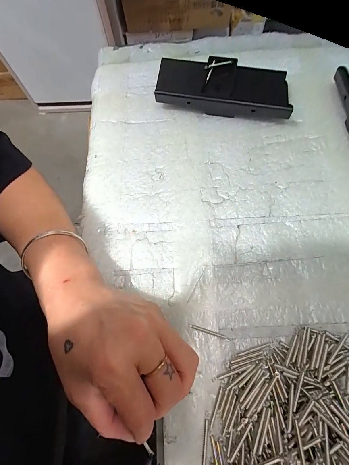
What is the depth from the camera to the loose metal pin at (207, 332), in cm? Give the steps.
Opposite edges: (190, 326), (228, 338)
Actual span across the line of sight ≈ 3.6 cm
Span in the image = √((228 − 190)² + (338 − 326)²) = 40 px
Focal length ≈ 240 px
Depth = focal length × actual span / span in the image = 240 × 3.6 / 40 = 21.6 cm
